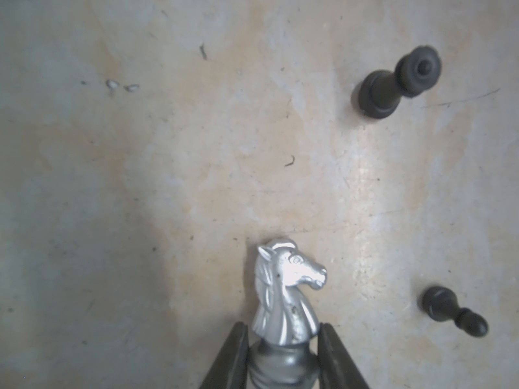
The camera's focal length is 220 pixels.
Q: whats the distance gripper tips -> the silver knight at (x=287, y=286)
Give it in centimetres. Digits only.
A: 2.5
